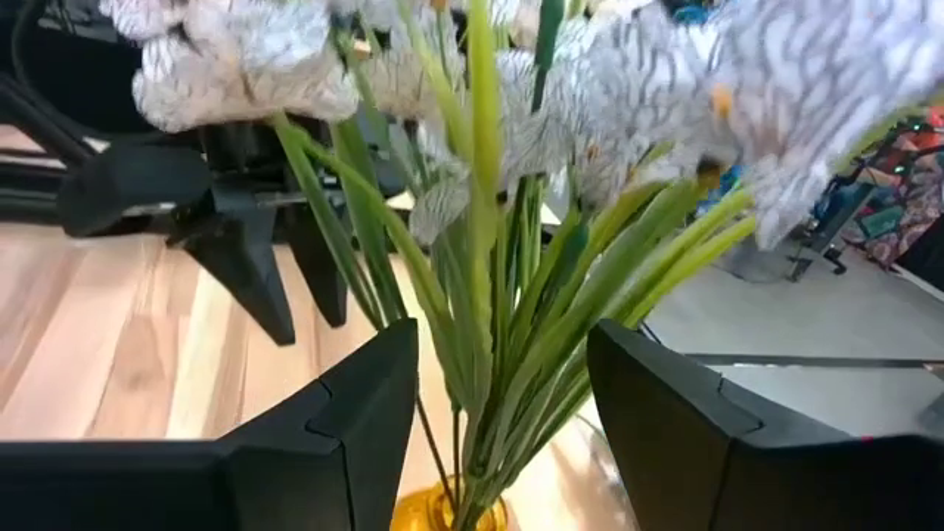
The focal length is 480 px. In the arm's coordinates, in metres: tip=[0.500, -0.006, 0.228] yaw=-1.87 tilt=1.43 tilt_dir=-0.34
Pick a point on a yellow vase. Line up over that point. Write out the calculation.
Yellow vase: at (424, 509)
Spot straight below the gripper: below the image
Error right in the image ≈ 0.005 m
Error up in the image ≈ 0.040 m
Image right, in the arm's axes = (cos(yaw), sin(yaw)) = (cos(-1.87), sin(-1.87)) = (-0.295, -0.956)
Image up, in the arm's axes = (-sin(yaw), cos(yaw)) = (0.956, -0.295)
Move = error right × image right + error up × image up = 0.005 × (-0.295, -0.956) + 0.040 × (0.956, -0.295) = (0.037, -0.017) m
New position = tip + move = (0.500, -0.006) + (0.037, -0.017) = (0.537, -0.023) m
Distance to move = √(0.037² + (-0.017)²) = 0.041 m
Lined up before the move (within 0.02 m)? 0.041 ≥ 0.02, so no
